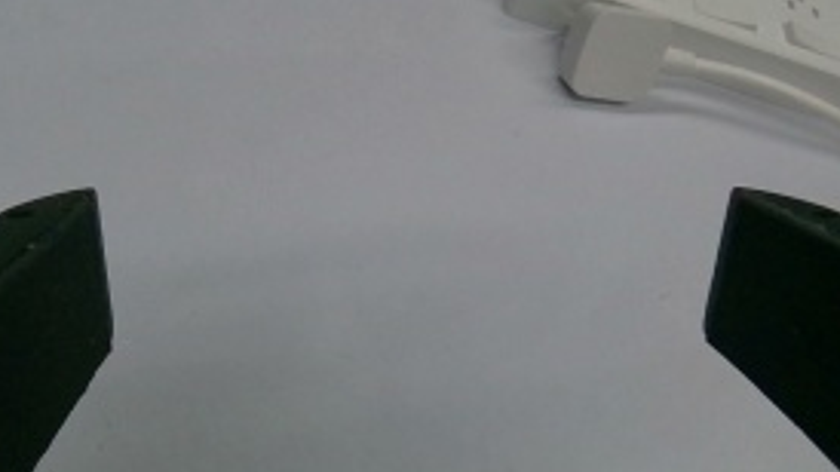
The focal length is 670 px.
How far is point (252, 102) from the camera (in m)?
0.24
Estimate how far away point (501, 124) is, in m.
0.26
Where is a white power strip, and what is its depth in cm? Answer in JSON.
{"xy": [774, 19], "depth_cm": 30.1}
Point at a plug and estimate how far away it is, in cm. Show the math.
Pixel: (620, 35)
Opposite edges: (564, 42), (659, 66)
Size in pixels = sqrt((659 - 564)^2 + (66 - 42)^2) = 98 px
True size ≈ 4.0 cm
Depth = focal length * true size / size in pixels = 670 * 4.0 / 98 = 27.3 cm
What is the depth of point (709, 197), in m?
0.26
